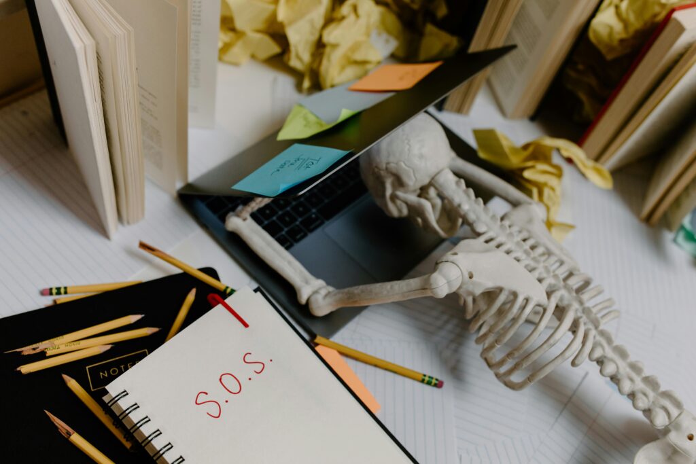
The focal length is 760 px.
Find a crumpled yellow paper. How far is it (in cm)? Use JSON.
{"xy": [540, 169], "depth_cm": 71.6}
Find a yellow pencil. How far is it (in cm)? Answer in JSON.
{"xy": [79, 334], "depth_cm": 54.6}
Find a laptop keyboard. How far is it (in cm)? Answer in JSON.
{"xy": [300, 207], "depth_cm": 66.7}
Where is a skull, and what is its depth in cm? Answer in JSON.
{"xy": [412, 175], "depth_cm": 60.8}
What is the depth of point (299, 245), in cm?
64.5
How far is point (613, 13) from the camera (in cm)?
71.0
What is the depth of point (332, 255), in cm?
64.7
